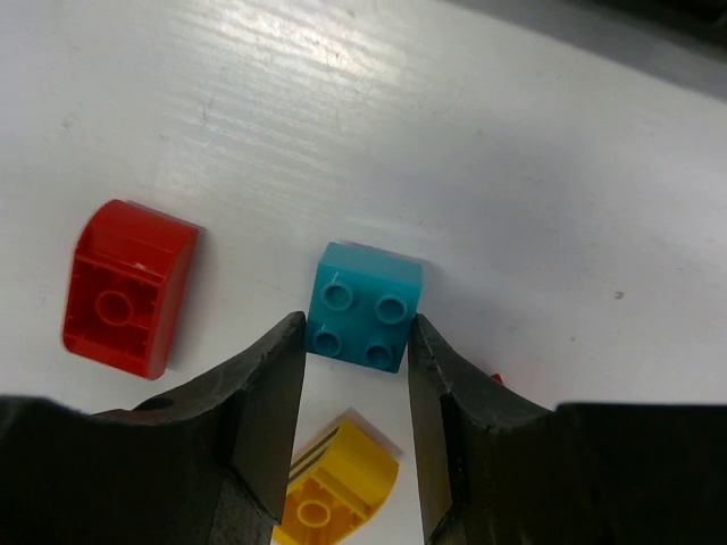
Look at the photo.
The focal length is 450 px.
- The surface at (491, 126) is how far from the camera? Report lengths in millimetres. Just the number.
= 145
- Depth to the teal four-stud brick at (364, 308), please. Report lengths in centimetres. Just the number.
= 13.8
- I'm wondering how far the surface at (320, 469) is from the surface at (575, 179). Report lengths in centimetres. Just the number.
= 13.9
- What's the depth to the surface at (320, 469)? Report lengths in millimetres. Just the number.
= 169
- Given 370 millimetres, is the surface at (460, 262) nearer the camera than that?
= yep
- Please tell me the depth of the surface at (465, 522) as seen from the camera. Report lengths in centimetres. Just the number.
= 6.5
